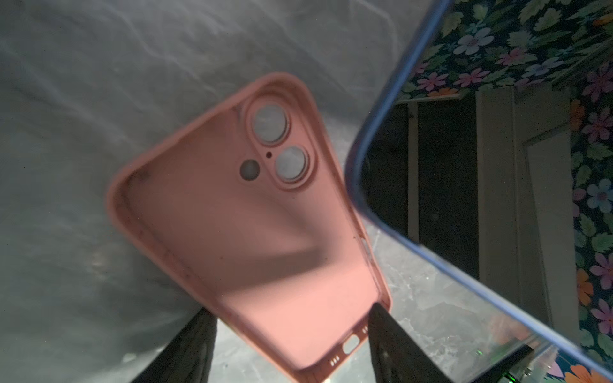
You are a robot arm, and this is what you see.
Report the depth value at the point at [73, 334].
A: 11.3 cm
B: 3.3 cm
C: 5.0 cm
D: 7.5 cm
Answer: D
Estimate the real-world distance between the pink phone case seen at [265, 232] and the point at [291, 125].
A: 4.4 cm
B: 3.0 cm
Answer: A
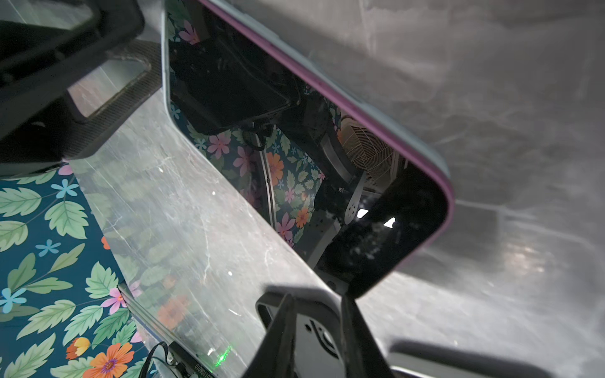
Report the depth value at the point at [172, 94].
A: 43.3 cm
B: 5.5 cm
C: 10.9 cm
D: 21.7 cm
Answer: C
Estimate the real-world distance between the point at [412, 342] and the point at [124, 222].
A: 117.3 cm
B: 65.9 cm
C: 37.0 cm
Answer: C
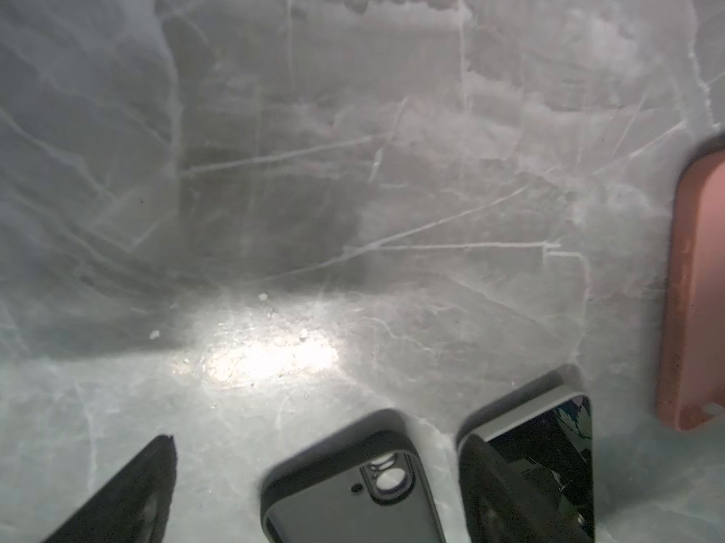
Report the depth value at the point at [53, 70].
A: 8.0 cm
B: 13.7 cm
Answer: A
Estimate the real-world distance between the point at [162, 30] and the black case seen at [353, 500].
A: 18.8 cm
B: 11.1 cm
Answer: A
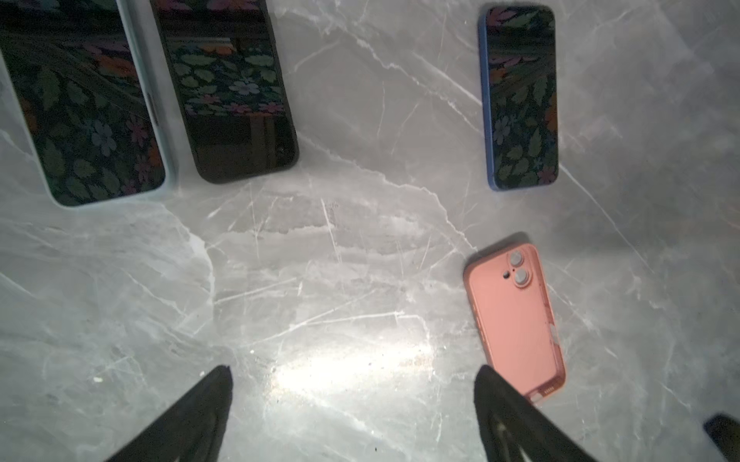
Report the depth value at the point at [436, 78].
A: 80.9 cm
B: 22.3 cm
C: 11.7 cm
D: 42.5 cm
Answer: B
Estimate the real-world distance between the black phone seen at [228, 88] and the pale-cased phone seen at [84, 107].
A: 36.6 cm
B: 9.1 cm
C: 73.6 cm
D: 18.2 cm
Answer: B
